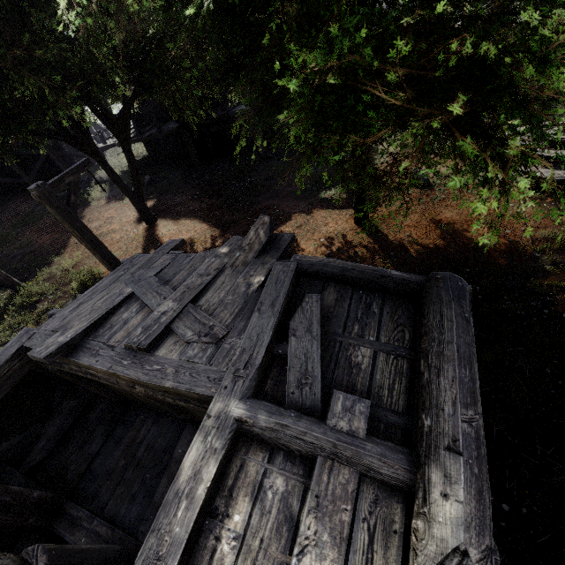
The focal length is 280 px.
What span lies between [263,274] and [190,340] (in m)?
1.62

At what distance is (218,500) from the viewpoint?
2.66 metres

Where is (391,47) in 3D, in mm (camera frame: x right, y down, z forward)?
(1263, -2726, 3273)

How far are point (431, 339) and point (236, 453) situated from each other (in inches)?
93.4

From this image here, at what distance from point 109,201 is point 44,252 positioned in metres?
4.64

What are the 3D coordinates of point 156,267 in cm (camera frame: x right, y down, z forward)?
(-270, -33, 606)

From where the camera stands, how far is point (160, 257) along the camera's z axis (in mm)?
6453

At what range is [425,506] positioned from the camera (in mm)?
2221

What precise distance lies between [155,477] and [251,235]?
5349 millimetres

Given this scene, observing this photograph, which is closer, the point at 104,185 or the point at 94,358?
the point at 94,358

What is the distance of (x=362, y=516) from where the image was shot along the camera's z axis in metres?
2.41

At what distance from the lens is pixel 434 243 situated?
8828 mm

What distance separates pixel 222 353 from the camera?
353 cm

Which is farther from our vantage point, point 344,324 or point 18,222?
point 18,222

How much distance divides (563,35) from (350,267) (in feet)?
11.7

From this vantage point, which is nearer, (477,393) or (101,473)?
(477,393)

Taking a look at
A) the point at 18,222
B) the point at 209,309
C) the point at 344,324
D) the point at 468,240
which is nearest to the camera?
the point at 344,324

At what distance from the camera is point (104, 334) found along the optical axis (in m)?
4.54

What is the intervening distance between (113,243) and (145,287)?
10.2 meters

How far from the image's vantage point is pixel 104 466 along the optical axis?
6.30 metres

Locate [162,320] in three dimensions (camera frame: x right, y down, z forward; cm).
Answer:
(-180, 58, 425)

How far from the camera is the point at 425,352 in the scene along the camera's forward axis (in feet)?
10.0

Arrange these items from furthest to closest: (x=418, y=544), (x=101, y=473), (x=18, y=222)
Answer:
1. (x=18, y=222)
2. (x=101, y=473)
3. (x=418, y=544)
